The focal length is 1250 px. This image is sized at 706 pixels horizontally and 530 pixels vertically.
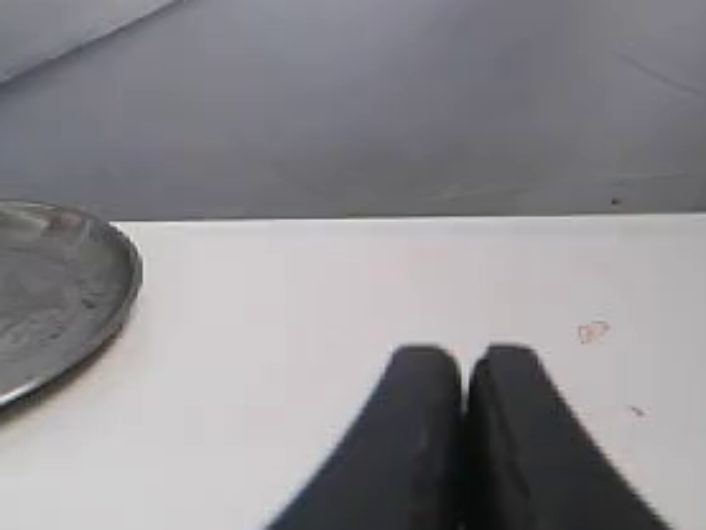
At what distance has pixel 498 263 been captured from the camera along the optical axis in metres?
0.66

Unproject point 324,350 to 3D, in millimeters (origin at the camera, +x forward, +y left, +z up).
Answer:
(593, 13, -39)

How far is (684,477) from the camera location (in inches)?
19.17

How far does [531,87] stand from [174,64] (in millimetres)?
247

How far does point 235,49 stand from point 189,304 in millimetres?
272

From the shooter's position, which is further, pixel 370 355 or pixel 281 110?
pixel 281 110

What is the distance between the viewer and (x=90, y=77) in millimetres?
880

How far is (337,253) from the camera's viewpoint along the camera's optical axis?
68.8 centimetres

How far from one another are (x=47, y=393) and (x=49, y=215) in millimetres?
163

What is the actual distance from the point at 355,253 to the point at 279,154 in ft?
0.75

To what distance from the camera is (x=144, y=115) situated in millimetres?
893

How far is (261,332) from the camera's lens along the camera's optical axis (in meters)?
0.61

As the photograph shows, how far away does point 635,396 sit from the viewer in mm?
540

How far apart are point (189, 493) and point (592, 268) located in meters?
0.26

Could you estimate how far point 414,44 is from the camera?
0.84m

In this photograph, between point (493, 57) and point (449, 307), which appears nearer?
point (449, 307)

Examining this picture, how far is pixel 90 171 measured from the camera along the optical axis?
92.0 cm

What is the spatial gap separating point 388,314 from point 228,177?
1.057ft

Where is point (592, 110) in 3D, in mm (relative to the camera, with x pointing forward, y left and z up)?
(852, -165, 106)

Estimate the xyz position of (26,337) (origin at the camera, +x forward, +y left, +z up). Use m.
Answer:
(0.619, 0.154, -0.033)

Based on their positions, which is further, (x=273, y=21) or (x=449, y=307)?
(x=273, y=21)
